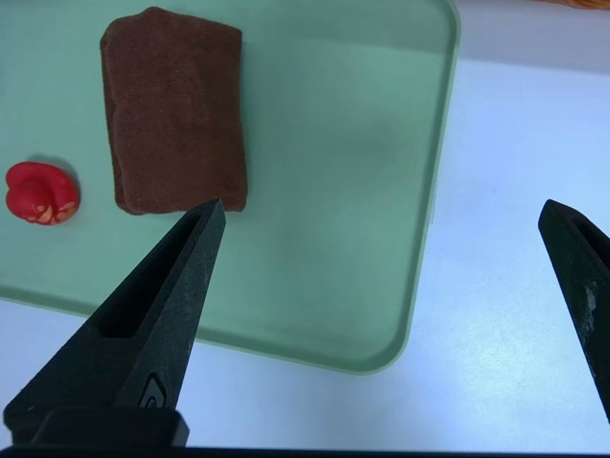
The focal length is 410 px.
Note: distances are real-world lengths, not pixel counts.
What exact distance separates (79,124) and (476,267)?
1.044ft

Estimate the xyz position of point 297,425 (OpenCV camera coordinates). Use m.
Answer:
(-0.005, 0.146, 0.307)

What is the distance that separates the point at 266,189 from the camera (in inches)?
12.04

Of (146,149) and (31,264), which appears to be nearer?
(146,149)

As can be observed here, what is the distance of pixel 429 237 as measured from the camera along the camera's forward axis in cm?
28.3

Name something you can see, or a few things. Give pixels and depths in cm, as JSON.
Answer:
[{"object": "table", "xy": [570, 158], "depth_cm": 26.2}]

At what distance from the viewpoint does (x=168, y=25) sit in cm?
26.0

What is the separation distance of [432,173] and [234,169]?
0.439 ft

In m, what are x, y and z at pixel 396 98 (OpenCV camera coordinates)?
(0.064, -0.092, 0.284)

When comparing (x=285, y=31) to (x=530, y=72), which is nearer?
(x=530, y=72)

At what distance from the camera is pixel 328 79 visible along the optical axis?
0.29 metres

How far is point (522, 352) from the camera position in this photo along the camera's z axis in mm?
271

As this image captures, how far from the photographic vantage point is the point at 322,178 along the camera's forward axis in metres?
0.30

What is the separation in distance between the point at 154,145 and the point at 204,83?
0.05 m

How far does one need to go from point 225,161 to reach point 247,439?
20.8 centimetres

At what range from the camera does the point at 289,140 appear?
301 millimetres

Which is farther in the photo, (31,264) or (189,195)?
(31,264)

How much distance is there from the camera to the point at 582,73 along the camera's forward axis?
259 millimetres
